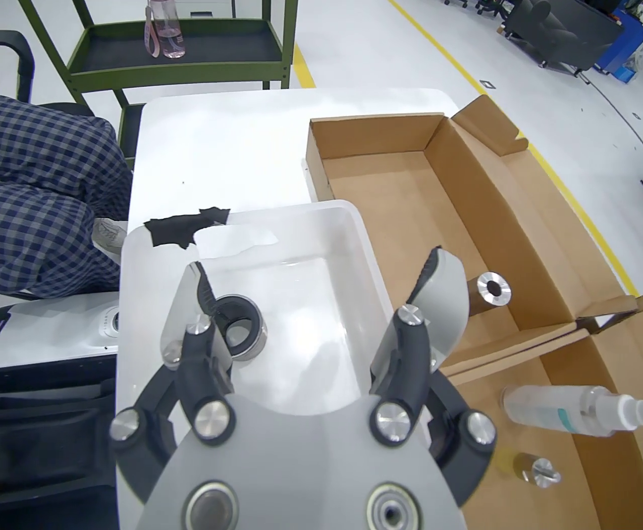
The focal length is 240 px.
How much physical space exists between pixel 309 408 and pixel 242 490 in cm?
21.6

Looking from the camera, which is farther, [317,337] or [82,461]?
[82,461]

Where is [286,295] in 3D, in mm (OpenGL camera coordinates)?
(-43, -36, -280)

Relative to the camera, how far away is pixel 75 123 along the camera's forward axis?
0.406 meters

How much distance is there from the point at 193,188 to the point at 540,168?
0.624 metres

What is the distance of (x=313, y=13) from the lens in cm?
193.2

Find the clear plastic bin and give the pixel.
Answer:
[371,260]

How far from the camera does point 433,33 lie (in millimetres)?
2176

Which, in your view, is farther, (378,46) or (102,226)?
(378,46)

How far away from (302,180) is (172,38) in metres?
0.822

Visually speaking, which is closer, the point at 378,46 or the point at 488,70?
the point at 378,46

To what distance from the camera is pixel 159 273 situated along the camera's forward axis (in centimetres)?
23.7

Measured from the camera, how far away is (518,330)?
298mm

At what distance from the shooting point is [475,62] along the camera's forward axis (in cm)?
205.7

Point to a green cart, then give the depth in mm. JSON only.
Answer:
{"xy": [221, 54], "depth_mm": 751}

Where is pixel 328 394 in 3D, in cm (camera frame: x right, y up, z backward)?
(0.6, -13.2, -24.8)

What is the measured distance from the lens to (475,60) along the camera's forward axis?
6.766 ft

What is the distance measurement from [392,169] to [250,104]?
0.272 meters

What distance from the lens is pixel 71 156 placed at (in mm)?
403
